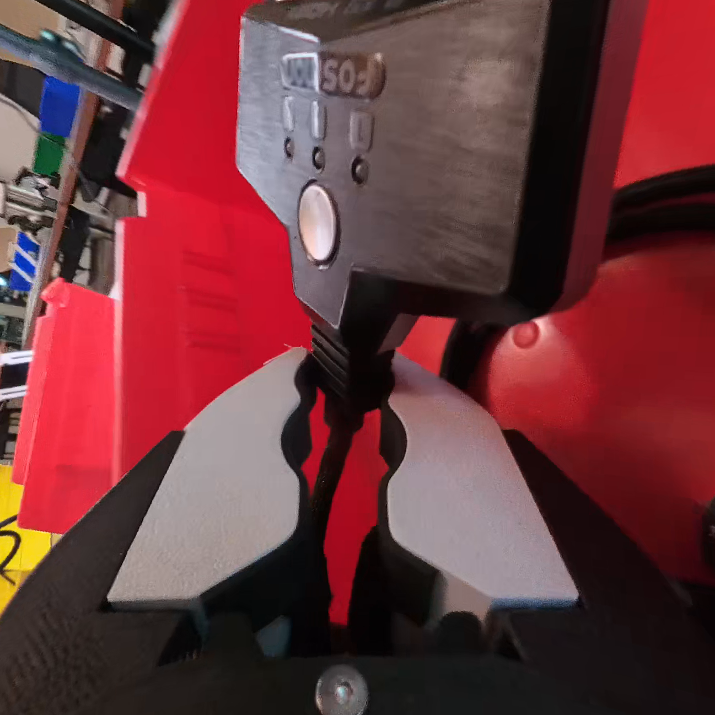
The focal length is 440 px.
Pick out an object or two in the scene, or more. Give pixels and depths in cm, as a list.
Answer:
- black HDMI switch [425,156]: 6.9 cm

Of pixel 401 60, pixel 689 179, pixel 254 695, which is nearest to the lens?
pixel 254 695

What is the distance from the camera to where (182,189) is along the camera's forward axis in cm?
22.6

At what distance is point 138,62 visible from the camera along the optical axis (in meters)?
1.541

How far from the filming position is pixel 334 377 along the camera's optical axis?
11.2cm

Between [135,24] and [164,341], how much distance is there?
1747mm

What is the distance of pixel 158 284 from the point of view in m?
0.193

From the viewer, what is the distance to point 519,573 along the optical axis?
0.064m

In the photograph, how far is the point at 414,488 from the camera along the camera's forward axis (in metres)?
0.079

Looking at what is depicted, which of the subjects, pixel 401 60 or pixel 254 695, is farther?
pixel 401 60

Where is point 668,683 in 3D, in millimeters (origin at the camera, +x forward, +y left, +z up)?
(52, -37, -40)

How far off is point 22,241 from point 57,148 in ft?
2.244

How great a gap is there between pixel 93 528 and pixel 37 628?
0.64 inches

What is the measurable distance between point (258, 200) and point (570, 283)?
0.209 metres

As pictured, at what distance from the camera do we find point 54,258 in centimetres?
209.6

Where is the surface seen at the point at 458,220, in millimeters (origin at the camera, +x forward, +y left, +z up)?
(66, -14, 19)

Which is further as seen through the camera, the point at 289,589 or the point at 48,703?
the point at 289,589

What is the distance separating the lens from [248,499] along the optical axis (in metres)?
0.076
